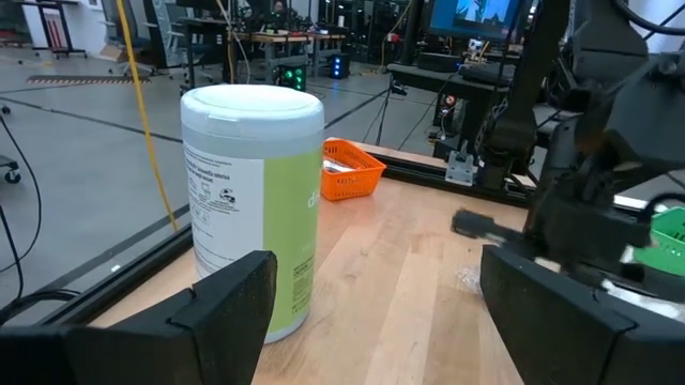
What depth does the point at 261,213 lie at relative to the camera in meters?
0.25

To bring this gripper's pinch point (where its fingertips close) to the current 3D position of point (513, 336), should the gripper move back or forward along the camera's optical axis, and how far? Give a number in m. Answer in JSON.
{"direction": "back", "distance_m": 0.021}

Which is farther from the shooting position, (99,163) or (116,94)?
(116,94)

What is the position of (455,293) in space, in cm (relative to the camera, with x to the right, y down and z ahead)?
(12.9, 11.5, 40.7)

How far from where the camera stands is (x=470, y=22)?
112.1 cm

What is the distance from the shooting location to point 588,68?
0.995 feet

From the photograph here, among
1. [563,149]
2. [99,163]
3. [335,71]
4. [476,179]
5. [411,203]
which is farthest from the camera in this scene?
[335,71]

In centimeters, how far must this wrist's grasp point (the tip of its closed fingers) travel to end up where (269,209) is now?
15.8

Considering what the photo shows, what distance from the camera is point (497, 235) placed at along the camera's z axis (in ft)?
1.01

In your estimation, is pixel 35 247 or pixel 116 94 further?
pixel 116 94

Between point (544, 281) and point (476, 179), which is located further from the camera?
point (476, 179)

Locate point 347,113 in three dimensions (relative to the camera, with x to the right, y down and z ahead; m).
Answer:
(0.023, -0.985, 4.162)

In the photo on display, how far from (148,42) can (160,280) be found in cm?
617.9

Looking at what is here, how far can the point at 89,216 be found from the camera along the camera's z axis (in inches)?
76.73

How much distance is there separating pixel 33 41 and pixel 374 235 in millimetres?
7854

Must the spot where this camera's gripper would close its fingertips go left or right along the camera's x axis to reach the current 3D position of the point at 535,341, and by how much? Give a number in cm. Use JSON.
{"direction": "right", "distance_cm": 3.4}

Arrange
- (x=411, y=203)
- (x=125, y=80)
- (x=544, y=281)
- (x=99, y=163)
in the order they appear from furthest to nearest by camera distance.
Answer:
1. (x=125, y=80)
2. (x=99, y=163)
3. (x=411, y=203)
4. (x=544, y=281)

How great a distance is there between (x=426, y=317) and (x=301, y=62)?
198.31 inches

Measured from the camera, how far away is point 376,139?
3.47 meters

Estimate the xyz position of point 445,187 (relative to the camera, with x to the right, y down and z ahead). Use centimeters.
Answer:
(19.1, -1.6, 65.9)

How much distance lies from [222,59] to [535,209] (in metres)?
4.90

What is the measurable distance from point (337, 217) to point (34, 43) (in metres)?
7.80

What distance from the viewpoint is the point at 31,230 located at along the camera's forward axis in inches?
70.19

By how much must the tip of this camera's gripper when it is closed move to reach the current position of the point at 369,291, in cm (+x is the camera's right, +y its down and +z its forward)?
(1.8, 9.0, 28.8)

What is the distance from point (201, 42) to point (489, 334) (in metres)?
4.98

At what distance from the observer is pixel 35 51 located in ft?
18.63

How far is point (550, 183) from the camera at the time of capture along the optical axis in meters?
0.30
